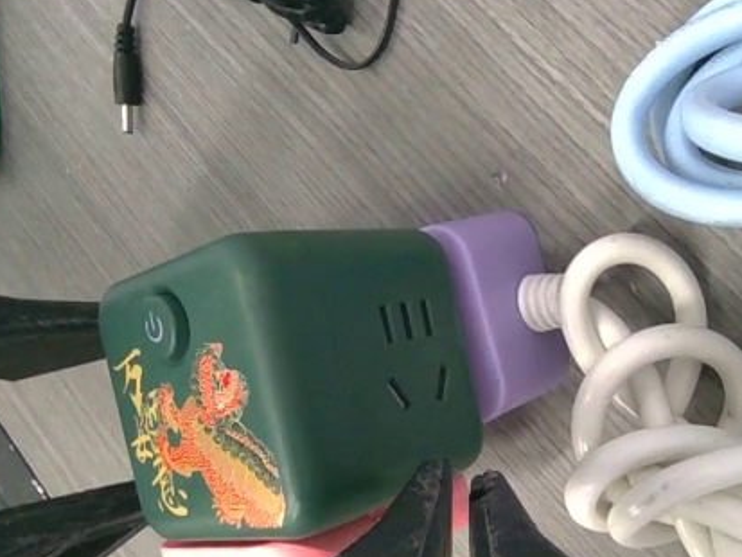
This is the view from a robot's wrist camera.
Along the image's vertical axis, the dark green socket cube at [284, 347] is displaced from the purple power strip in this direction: down.
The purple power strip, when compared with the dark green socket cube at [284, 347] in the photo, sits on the right.
